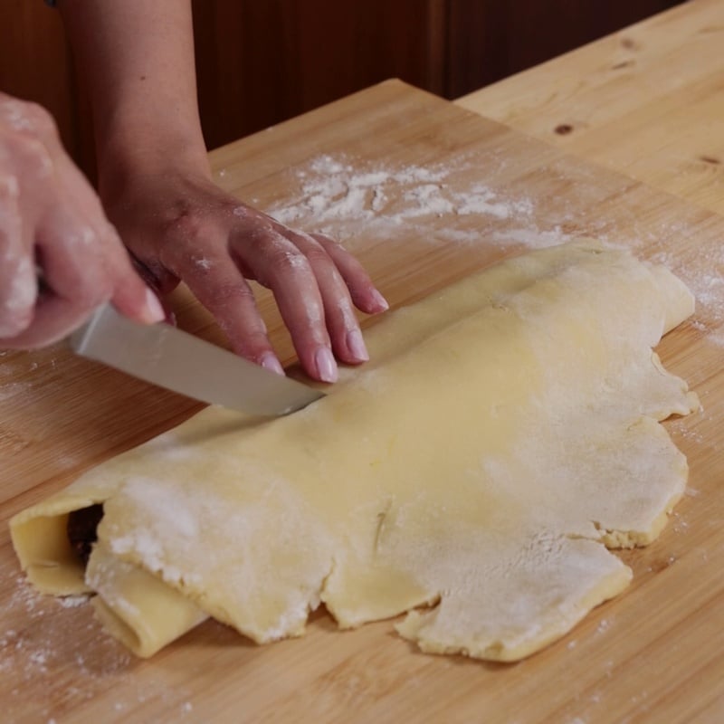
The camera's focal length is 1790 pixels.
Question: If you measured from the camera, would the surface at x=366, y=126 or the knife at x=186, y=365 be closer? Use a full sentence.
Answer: Of the surface at x=366, y=126 and the knife at x=186, y=365, the camera is closer to the knife at x=186, y=365.

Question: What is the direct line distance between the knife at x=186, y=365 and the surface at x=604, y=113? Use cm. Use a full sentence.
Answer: The real-world distance between the knife at x=186, y=365 and the surface at x=604, y=113 is approximately 54.3 centimeters.

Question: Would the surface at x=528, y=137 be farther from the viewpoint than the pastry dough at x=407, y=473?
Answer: yep

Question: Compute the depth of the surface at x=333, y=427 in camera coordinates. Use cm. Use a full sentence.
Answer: The surface at x=333, y=427 appears at a camera distance of 95.0 centimeters.

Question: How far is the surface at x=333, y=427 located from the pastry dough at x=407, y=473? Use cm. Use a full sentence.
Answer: The distance separating the surface at x=333, y=427 and the pastry dough at x=407, y=473 is roughly 4.7 centimeters.

